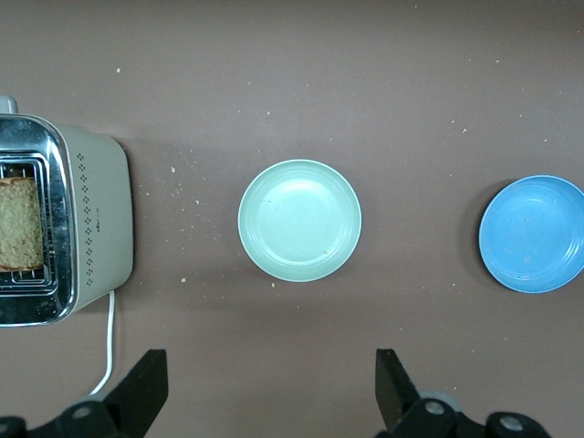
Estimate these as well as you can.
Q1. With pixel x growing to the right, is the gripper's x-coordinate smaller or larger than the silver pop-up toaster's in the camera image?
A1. Larger

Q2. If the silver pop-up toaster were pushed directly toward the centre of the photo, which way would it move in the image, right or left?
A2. Right

